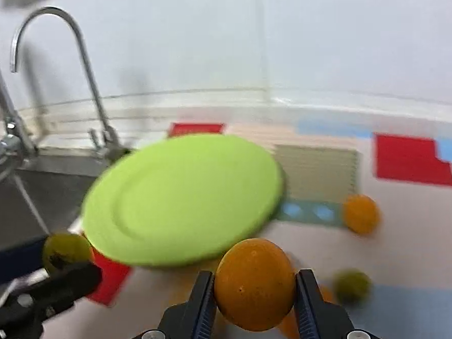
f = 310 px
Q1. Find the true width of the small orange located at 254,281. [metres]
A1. 0.028

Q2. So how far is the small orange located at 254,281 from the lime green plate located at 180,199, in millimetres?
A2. 251

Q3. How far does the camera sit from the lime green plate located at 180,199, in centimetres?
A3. 33.7

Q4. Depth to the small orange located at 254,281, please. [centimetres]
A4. 10.1

